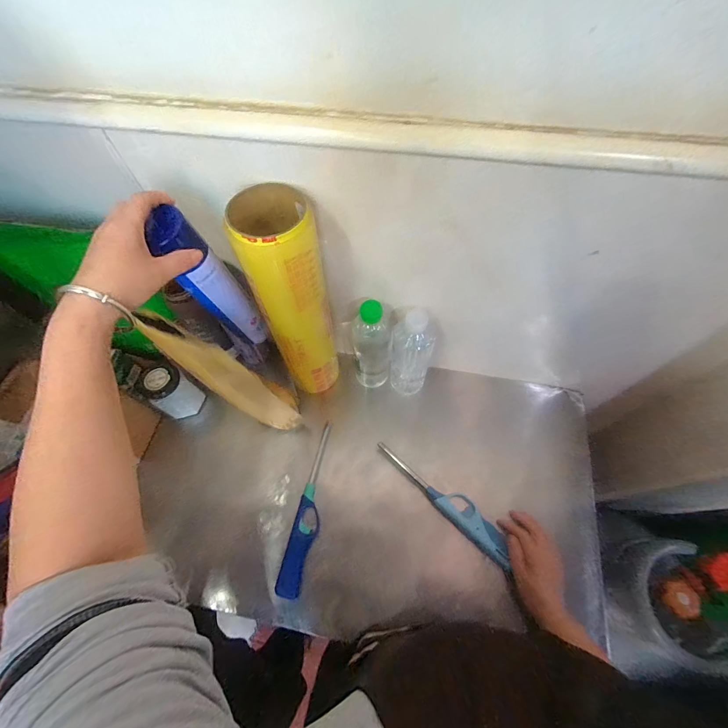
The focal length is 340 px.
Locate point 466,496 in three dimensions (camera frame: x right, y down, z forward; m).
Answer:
(0.161, 0.210, 0.543)

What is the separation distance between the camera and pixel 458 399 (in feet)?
2.11

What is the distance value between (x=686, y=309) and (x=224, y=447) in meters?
0.74

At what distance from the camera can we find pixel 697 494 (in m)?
0.70

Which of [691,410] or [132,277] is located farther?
[691,410]

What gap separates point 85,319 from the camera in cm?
26.1

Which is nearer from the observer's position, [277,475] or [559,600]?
[559,600]

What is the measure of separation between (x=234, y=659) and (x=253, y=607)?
1.217 feet

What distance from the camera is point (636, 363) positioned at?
59.4 cm

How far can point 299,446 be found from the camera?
61.8cm

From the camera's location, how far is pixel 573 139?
0.29 meters

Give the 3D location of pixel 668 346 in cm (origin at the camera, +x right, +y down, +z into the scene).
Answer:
(47.5, -2.8, 53.6)

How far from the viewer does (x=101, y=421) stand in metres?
0.27

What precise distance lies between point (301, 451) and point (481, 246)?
438 millimetres

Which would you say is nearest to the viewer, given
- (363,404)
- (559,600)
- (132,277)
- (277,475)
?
(132,277)

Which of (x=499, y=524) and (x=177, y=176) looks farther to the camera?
(x=499, y=524)

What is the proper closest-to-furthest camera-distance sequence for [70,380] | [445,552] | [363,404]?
[70,380]
[445,552]
[363,404]

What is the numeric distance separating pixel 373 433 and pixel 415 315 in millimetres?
248

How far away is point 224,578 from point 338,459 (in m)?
0.24

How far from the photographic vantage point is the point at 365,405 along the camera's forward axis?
2.138 feet

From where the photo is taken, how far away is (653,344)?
54.7 cm

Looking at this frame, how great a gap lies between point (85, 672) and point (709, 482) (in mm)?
965

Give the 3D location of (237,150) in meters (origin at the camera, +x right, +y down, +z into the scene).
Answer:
(-0.130, -0.219, 0.353)
